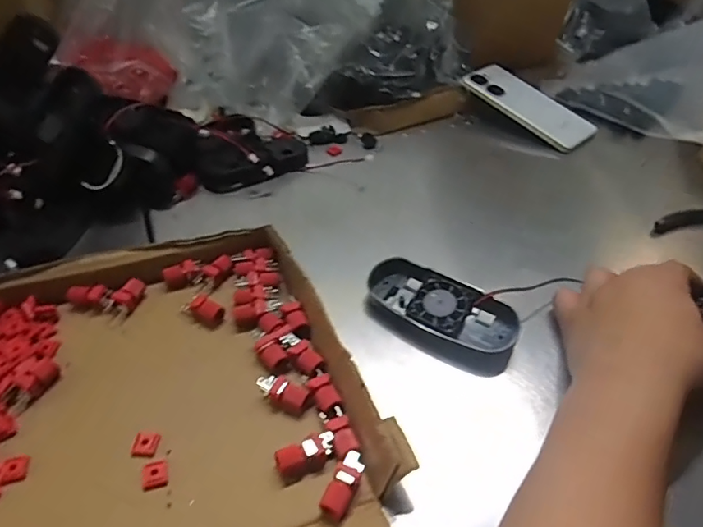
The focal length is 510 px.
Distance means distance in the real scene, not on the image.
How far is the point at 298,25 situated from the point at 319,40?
0.176ft

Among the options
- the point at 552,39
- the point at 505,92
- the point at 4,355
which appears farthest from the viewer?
the point at 552,39

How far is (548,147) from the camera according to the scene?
0.595 m

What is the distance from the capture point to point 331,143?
0.589 m

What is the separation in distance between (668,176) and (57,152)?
0.606 metres

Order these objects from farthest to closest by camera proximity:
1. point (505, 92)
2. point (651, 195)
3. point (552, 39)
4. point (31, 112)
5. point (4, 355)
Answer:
point (552, 39) → point (505, 92) → point (651, 195) → point (31, 112) → point (4, 355)

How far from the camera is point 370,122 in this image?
601 mm

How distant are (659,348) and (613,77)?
550 mm

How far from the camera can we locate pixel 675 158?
0.552 metres

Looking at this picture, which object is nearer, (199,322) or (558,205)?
(199,322)

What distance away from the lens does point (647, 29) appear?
0.799 meters

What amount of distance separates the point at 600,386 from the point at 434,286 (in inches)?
5.38

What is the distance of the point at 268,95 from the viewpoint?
58.7 centimetres

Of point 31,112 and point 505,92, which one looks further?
point 505,92

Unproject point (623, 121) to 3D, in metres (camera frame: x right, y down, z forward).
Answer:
(0.333, -0.173, 0.620)

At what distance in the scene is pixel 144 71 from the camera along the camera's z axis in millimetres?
551

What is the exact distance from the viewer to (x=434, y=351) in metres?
0.363

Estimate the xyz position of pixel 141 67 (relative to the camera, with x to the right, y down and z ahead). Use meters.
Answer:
(-0.228, -0.213, 0.552)

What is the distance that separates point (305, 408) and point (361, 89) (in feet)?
1.409

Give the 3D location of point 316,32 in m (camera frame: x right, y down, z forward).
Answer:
(-0.040, -0.264, 0.580)

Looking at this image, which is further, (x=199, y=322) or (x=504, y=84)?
(x=504, y=84)

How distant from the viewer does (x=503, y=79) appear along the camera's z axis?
0.646 meters

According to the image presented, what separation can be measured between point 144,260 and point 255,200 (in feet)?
0.486
